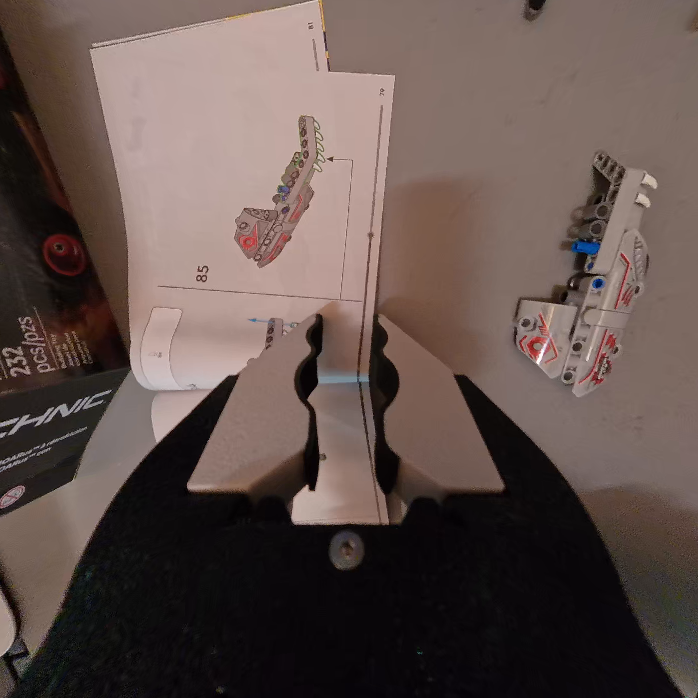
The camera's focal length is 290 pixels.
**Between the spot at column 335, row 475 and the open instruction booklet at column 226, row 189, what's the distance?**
0.175m

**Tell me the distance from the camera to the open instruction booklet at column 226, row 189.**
0.164m

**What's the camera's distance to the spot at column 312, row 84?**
0.156m

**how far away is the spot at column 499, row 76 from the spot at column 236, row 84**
0.139m

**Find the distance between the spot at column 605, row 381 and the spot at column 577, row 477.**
0.059m

